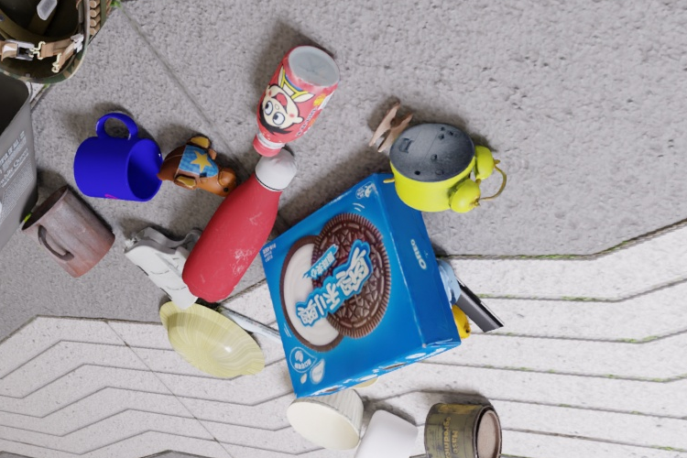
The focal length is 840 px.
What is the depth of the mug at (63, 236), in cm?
120.0
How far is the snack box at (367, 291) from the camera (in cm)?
96.0
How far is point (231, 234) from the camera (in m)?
0.994
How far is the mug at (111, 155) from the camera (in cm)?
106.4
